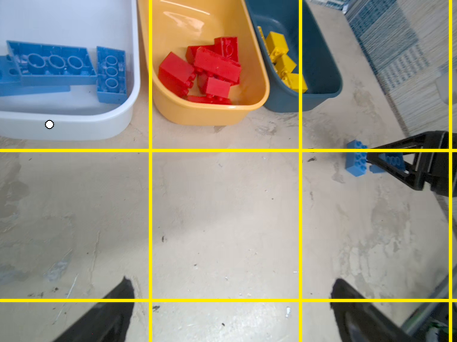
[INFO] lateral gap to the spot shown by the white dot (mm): 160 to the left
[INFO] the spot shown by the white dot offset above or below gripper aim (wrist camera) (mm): 44 up
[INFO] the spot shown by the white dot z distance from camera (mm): 178
